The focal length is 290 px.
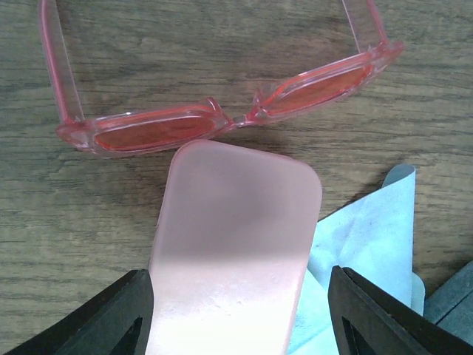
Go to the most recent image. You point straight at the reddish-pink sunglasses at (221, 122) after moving 8 mm to the left and 41 mm up.
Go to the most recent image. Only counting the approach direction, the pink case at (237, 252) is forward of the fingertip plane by 30 mm.
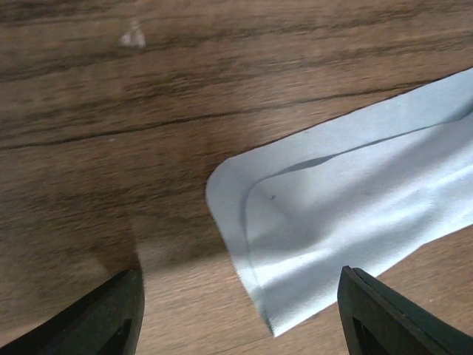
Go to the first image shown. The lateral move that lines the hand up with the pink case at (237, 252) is 2 mm to the left.
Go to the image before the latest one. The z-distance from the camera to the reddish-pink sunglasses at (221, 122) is 127 mm.
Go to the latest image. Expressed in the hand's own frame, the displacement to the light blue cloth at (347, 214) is 38 mm to the right, 16 mm up and 18 mm forward.
